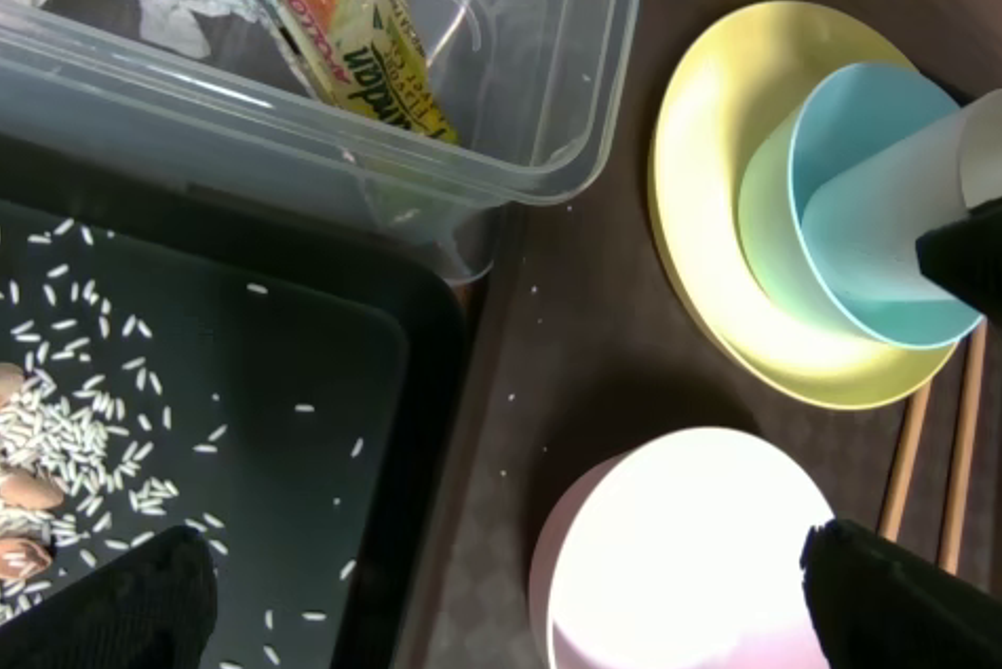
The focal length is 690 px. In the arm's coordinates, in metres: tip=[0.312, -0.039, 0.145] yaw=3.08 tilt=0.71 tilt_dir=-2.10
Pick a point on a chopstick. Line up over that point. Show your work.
Chopstick: pixel (971, 391)
Going straight down, the gripper lands at: (341, 482)
Error right in the image ≈ 0.303 m
Error up in the image ≈ 0.040 m
Image right, in the arm's axes = (cos(yaw), sin(yaw)) = (cos(3.08), sin(3.08)) = (-0.998, 0.062)
Image up, in the arm's axes = (-sin(yaw), cos(yaw)) = (-0.062, -0.998)
Move = error right × image right + error up × image up = 0.303 × (-0.998, 0.062) + 0.040 × (-0.062, -0.998) = (-0.305, -0.021) m
Goal = tip + move = (0.312, -0.039) + (-0.305, -0.021) = (0.007, -0.060) m
Distance to move = √((-0.305)² + (-0.021)²) = 0.306 m
Lined up already (within 0.02 m)? 0.306 ≥ 0.02, so no
